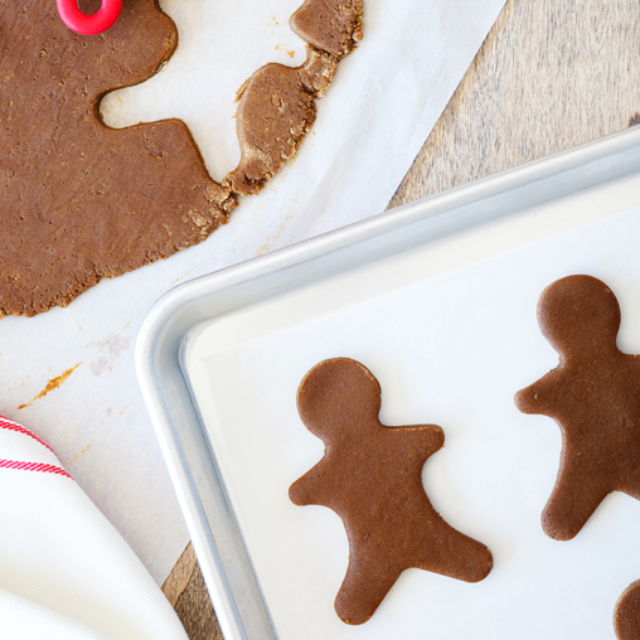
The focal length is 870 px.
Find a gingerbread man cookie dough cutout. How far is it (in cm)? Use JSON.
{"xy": [377, 490], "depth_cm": 32.8}
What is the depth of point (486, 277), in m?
0.34
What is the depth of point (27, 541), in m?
0.35
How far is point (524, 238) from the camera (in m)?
0.34
